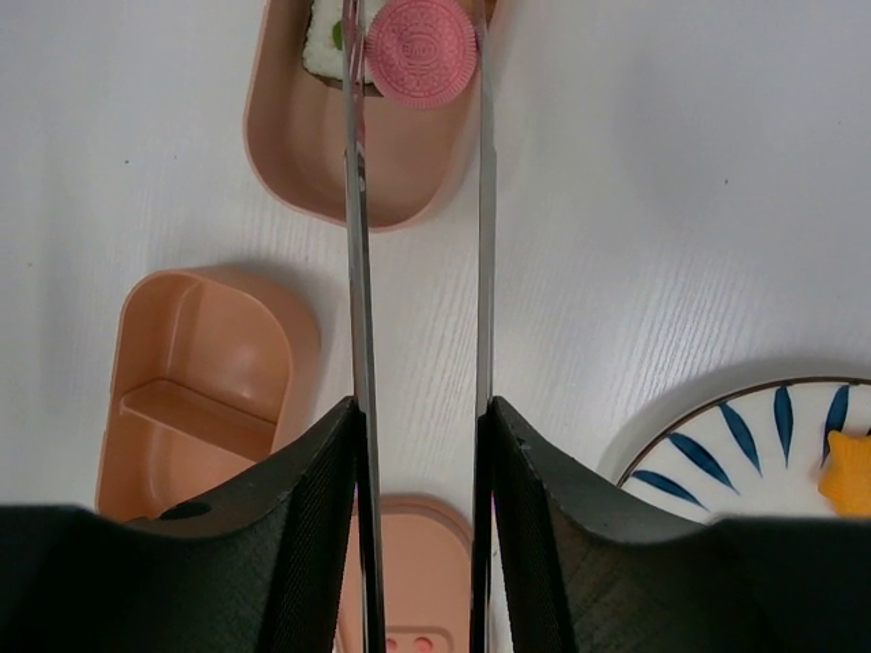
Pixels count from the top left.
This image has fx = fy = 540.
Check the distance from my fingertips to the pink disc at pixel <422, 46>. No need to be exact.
9 cm.

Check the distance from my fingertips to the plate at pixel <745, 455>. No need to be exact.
20 cm.

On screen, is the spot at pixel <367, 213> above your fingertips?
Yes.

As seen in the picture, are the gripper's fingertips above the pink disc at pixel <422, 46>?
No.

